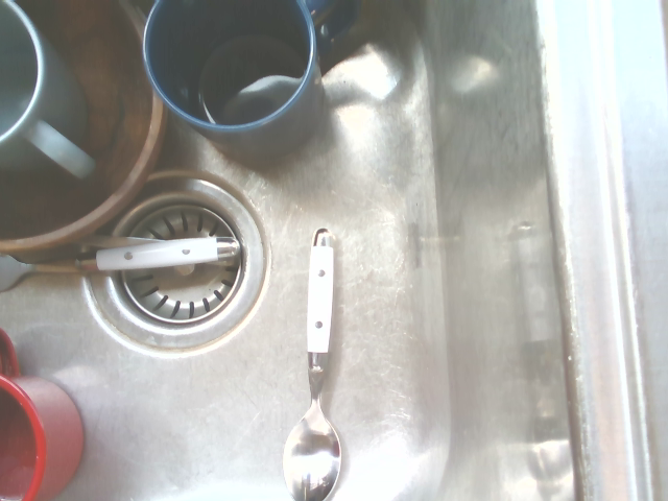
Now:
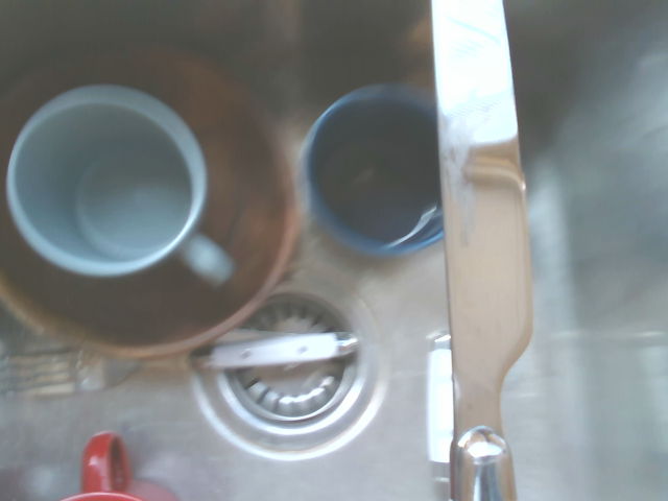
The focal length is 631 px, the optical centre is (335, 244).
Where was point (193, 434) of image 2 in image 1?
[83, 334]
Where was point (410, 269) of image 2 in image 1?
[292, 175]
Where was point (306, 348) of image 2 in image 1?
[188, 250]
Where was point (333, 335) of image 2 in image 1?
[216, 238]
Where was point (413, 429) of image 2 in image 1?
[295, 325]
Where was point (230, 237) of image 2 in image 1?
[109, 145]
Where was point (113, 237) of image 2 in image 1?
out of view
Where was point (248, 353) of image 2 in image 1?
[131, 255]
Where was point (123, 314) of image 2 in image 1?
[5, 218]
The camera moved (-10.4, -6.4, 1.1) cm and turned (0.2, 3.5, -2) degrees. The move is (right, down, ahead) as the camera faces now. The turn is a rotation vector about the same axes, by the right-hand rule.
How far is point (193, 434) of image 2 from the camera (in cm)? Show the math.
In image 1: (83, 334)
Lens distortion: small
With the camera's turn undone = (83, 334) rotated by (-0.2, -3.5, 2) degrees = (34, 329)
Parallax in x = 34 - 193 = -159 px
Pixels from centre = 34 - 335 = -301 px
Depth = (focal length * move right - pixels from centre * move ahead) / parallax = (631 * (-10.4) - (-301) * 1.1) / (-159) = (-6562.4 - (-331.1)) / (-159) = -6231.3 / (-159) = 39.2 cm
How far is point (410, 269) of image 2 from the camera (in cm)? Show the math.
In image 1: (292, 175)
Lens distortion: small
With the camera's turn undone = (292, 175) rotated by (-0.2, -3.5, 2) degrees = (256, 175)
Parallax in x = 256 - 410 = -154 px
Pixels from centre = 256 - 335 = -79 px
Depth = (focal length * move right - pixels from centre * move ahead) / parallax = (631 * (-10.4) - (-79) * 1.1) / (-154) = (-6562.4 - (-86.9)) / (-154) = -6475.5 / (-154) = 42.0 cm
